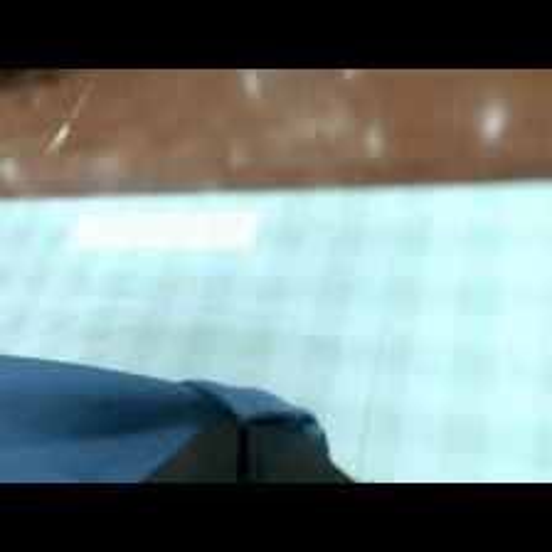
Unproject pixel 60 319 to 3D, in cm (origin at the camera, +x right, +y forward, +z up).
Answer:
(-24.6, 77.5, -1.7)

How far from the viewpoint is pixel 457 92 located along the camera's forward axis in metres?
0.737

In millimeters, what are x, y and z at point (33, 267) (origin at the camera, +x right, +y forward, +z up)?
(-310, 848, 59)

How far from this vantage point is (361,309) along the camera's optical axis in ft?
2.092

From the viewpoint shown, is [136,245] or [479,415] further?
[136,245]

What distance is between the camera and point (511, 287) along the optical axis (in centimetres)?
58.8

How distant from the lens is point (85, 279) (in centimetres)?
79.8

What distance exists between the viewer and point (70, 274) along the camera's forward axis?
0.813 m

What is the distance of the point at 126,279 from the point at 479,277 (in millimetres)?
443

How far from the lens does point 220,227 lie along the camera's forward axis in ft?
2.503

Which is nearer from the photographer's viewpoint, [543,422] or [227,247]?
[543,422]

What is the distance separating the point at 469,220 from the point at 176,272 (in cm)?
36.5

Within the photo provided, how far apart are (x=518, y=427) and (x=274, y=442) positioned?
0.451m

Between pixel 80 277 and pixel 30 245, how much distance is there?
0.133 metres

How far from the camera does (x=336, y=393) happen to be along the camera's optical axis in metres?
0.604

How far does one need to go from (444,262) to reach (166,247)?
1.189 feet

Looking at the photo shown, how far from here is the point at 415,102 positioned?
2.473ft

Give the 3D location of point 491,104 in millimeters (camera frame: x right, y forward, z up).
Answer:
(313, 705, 251)

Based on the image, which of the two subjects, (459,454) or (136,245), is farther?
(136,245)

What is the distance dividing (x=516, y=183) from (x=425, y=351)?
0.733 feet

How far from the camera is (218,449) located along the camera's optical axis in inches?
5.90
